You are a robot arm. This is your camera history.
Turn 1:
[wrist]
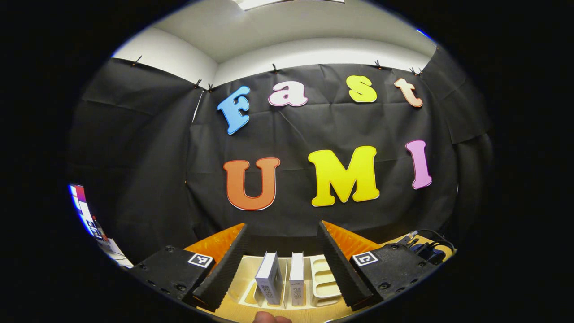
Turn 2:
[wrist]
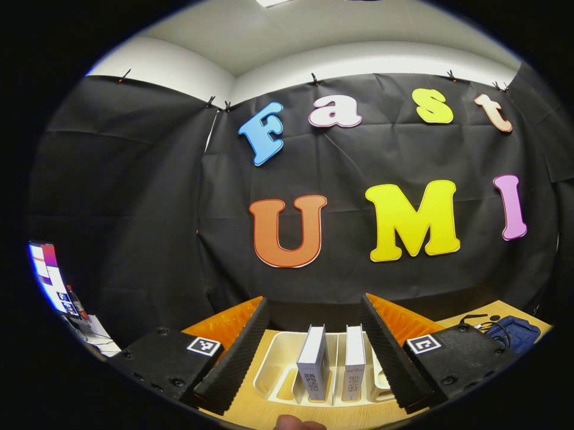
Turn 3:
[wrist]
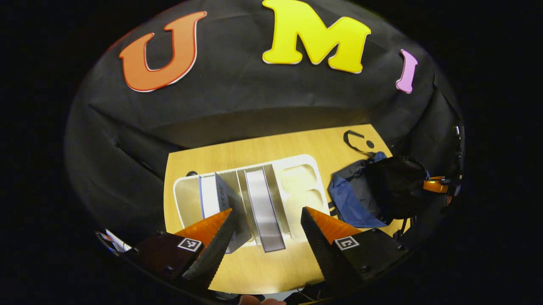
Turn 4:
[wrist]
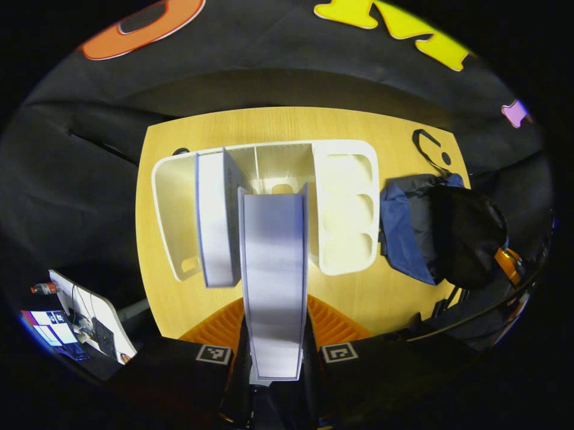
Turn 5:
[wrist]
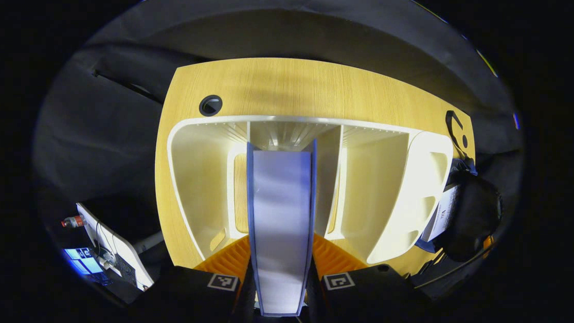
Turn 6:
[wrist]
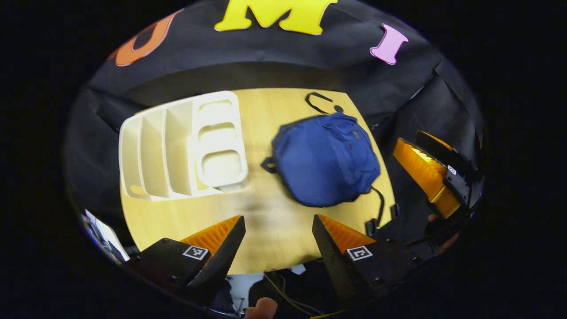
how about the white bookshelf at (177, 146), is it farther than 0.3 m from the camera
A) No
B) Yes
B
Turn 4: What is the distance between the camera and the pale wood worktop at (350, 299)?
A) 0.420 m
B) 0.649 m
A
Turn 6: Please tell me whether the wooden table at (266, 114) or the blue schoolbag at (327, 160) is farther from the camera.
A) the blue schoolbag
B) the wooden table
B
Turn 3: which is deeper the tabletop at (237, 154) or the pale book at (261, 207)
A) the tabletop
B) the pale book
A
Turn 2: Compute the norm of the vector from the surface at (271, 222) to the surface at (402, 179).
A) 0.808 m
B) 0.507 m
B
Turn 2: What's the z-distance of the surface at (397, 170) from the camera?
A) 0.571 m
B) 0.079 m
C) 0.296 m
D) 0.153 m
A
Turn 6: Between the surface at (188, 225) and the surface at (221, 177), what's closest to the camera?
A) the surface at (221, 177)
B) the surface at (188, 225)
A
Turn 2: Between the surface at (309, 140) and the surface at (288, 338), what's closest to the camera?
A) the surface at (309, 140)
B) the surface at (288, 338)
B
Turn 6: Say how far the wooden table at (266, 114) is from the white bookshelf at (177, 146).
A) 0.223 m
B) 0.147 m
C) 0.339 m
C
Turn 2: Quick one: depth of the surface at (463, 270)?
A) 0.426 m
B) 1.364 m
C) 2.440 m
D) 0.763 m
A
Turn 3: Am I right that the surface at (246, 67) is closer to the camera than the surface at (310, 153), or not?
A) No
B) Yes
B
